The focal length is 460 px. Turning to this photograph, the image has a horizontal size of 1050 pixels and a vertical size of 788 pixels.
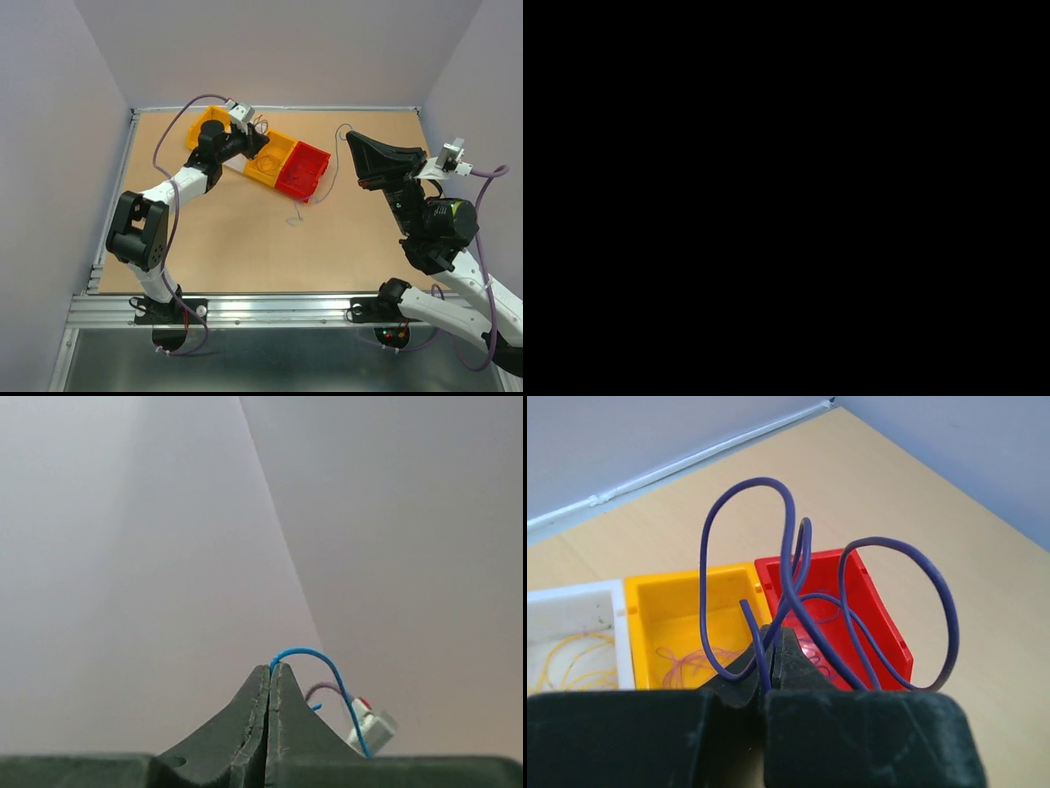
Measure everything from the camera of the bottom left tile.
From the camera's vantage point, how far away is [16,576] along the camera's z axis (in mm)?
727

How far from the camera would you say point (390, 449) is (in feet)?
2.45

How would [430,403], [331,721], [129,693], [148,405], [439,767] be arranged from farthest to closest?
[331,721], [148,405], [129,693], [430,403], [439,767]

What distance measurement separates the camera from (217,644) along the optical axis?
900mm

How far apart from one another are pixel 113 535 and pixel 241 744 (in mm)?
780

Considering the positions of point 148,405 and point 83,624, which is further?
point 148,405

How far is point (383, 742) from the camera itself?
0.43 meters

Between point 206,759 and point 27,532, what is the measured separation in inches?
30.13

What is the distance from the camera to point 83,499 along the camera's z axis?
791 mm

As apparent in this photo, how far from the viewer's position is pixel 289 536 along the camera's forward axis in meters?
1.02

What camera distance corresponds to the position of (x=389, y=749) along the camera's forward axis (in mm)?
994

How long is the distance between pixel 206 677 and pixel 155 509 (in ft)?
1.07

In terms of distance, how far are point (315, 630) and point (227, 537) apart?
0.961 ft

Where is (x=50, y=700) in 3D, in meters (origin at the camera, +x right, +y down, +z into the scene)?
(-0.335, 0.173, 0.735)

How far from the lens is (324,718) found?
1032mm

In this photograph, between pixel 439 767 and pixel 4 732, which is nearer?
pixel 439 767

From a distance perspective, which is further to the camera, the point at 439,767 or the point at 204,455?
the point at 204,455

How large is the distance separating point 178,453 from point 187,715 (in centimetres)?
49.5

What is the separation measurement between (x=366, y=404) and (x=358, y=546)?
9.84 inches

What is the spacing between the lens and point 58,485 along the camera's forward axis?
771 millimetres

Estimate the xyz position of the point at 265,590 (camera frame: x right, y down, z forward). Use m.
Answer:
(0.010, -0.004, 0.970)

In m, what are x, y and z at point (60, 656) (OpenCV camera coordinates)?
(-0.322, 0.105, 0.749)

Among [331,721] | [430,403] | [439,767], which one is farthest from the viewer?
[331,721]
